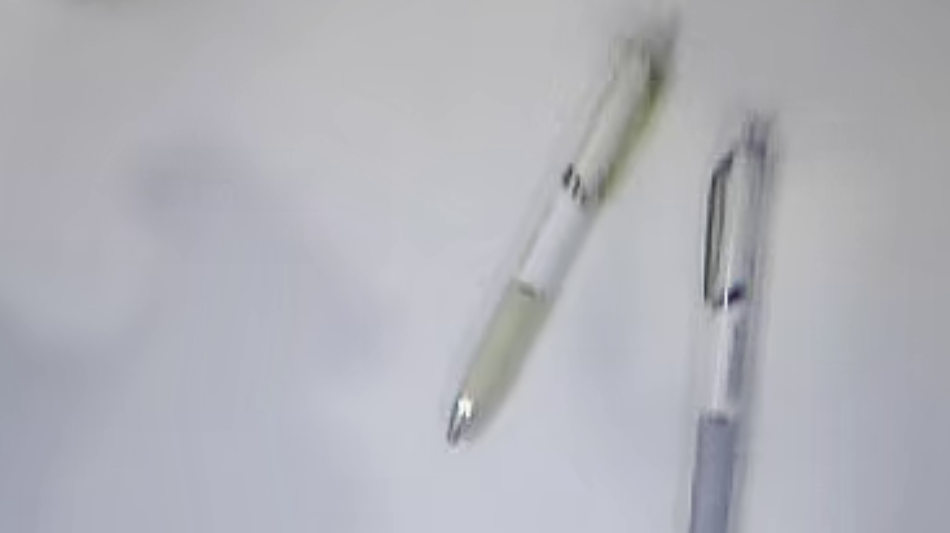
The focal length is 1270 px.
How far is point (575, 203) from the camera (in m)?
0.39
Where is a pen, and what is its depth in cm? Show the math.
Location: (588, 177)
Edge pixels: (460, 442), (660, 27)
Size in pixels = sqrt((660 - 460)^2 + (442 - 27)^2) = 461 px
True size ≈ 14.3 cm
Depth = focal length * true size / size in pixels = 1270 * 14.3 / 461 = 39.4 cm
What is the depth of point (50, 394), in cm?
43.6
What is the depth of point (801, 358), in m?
0.37
